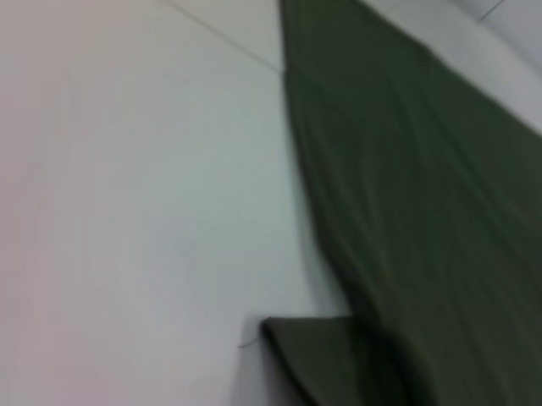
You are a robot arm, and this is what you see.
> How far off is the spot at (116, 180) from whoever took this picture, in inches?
That's 9.1 inches.
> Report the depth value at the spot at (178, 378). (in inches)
About 7.8 inches from the camera.
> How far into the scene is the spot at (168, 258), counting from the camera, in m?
About 0.225 meters.
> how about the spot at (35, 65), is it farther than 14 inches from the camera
No
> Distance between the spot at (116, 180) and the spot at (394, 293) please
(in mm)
Estimated: 169 millimeters.
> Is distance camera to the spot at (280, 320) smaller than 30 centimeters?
Yes
